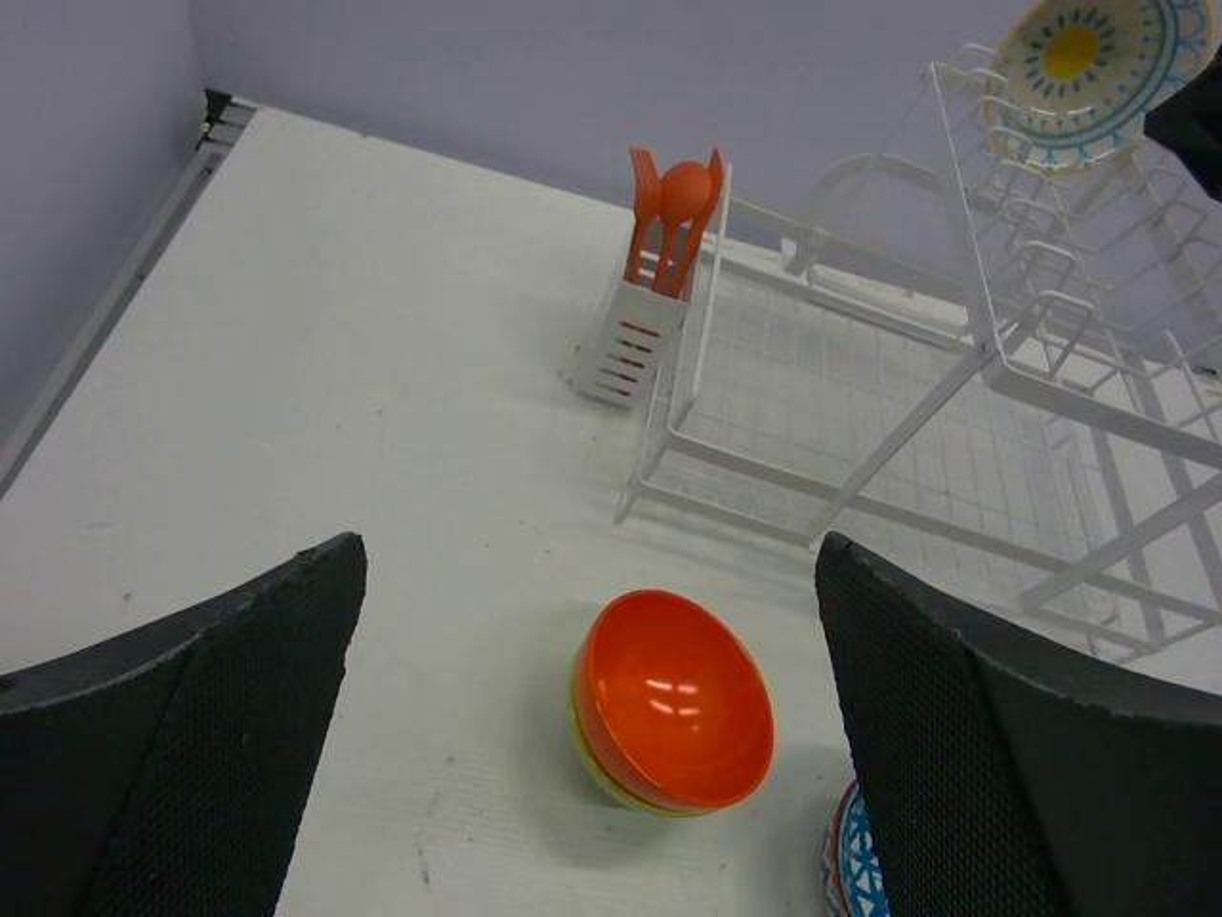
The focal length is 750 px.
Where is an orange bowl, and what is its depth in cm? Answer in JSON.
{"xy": [673, 707], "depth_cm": 40.0}
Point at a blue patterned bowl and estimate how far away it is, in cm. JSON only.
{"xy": [1089, 65], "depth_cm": 48.2}
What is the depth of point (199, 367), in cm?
49.0
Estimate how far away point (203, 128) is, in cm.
68.5
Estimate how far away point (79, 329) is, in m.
0.503
